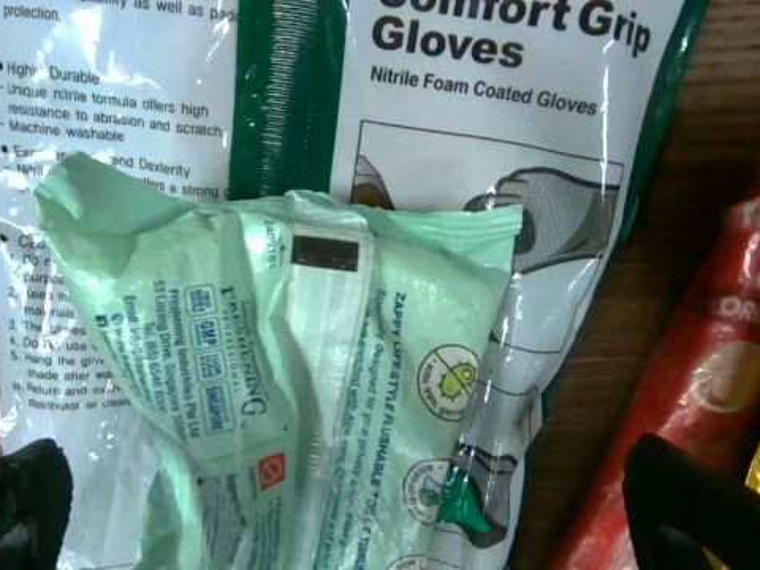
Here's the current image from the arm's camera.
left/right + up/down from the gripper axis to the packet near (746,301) right 0.083m, then up 0.022m
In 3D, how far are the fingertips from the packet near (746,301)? 0.089m
